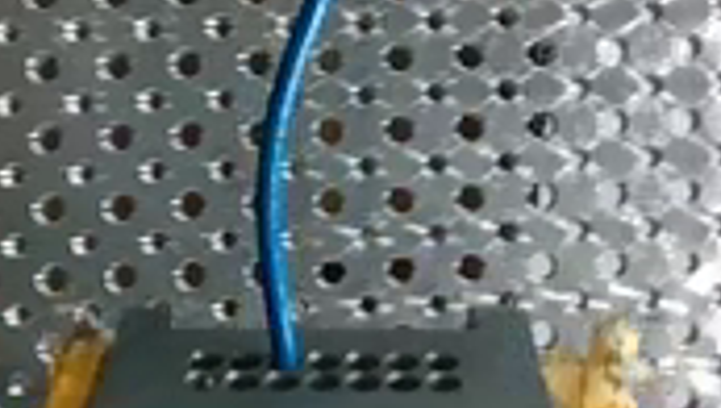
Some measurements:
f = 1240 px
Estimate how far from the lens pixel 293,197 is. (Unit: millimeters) 357mm.
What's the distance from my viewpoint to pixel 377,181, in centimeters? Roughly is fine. 36cm.
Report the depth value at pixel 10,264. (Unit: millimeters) 355mm.
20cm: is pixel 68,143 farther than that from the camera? Yes.
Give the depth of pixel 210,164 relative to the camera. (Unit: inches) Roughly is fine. 14in.
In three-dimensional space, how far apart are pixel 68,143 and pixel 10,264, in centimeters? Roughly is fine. 4cm.
